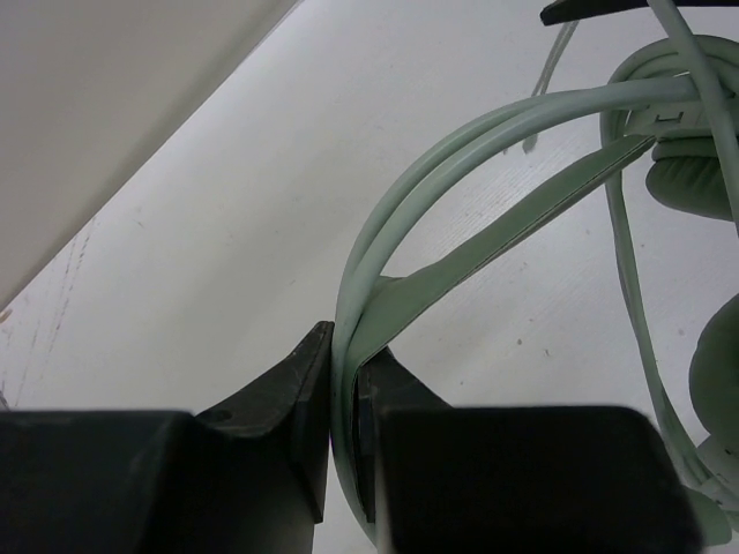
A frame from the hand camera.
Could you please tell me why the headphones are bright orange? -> They're actually pale green.
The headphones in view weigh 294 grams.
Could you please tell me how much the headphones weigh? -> The headphones weigh 294 grams.
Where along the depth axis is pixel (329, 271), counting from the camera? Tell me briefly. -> I'd say 51.3 cm.
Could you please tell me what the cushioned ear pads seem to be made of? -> Soft padded faux leather
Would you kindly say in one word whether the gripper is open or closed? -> Closed
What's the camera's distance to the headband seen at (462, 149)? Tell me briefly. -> Roughly 12.4 cm from the viewpoint.
